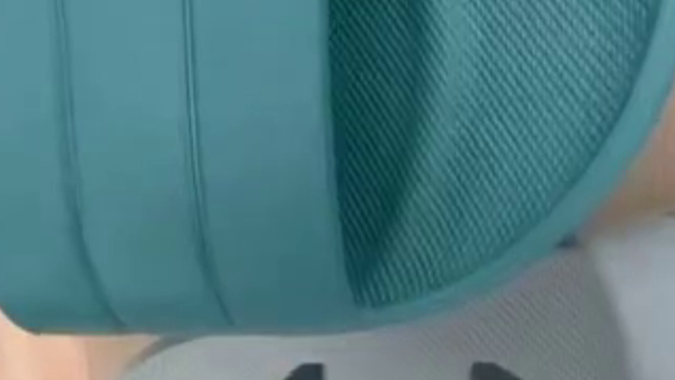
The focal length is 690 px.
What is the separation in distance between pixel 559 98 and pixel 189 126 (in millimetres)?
64

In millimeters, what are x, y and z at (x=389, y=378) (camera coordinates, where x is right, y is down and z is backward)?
(13, 45, -161)

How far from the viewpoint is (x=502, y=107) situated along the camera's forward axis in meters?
0.124

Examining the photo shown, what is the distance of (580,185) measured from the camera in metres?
0.121

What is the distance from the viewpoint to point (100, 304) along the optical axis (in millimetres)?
133

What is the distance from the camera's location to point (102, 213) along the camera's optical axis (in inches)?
4.97

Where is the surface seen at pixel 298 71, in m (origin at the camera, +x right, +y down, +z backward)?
(-0.006, -0.019, -0.116)

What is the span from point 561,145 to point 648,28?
0.077ft

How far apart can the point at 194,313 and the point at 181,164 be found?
0.094 feet

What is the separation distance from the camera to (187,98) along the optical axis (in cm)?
12.0

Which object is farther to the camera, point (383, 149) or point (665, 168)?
point (665, 168)

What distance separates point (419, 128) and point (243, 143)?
32mm

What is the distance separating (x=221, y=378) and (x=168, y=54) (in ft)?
0.286

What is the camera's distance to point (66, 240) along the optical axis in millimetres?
129

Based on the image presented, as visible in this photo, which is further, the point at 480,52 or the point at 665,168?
the point at 665,168

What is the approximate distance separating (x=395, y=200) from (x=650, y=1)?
5.4cm

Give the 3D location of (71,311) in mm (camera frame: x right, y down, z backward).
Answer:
(-53, 24, -135)

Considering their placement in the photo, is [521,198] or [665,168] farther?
[665,168]

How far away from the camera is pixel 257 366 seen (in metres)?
0.170

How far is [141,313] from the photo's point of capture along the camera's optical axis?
131 mm

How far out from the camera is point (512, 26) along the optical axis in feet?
0.407
